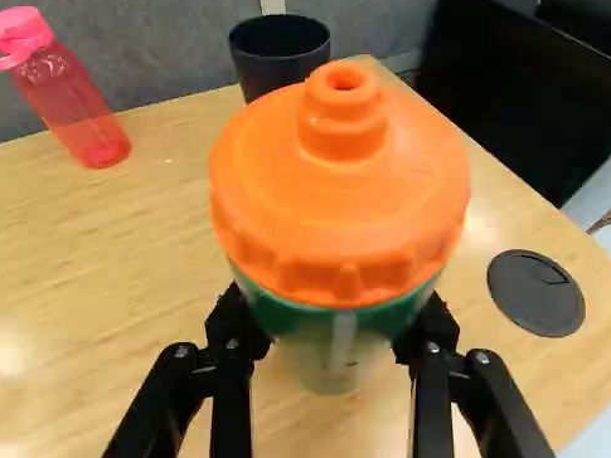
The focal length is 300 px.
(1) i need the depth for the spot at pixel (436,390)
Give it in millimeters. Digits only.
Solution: 106
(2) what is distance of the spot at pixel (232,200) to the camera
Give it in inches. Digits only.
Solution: 2.7
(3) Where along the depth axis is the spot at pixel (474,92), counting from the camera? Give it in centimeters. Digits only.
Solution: 57.8
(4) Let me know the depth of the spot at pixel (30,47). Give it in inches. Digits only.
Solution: 11.5
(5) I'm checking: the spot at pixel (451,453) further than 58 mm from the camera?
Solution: yep
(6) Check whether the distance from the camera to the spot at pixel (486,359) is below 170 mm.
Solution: yep
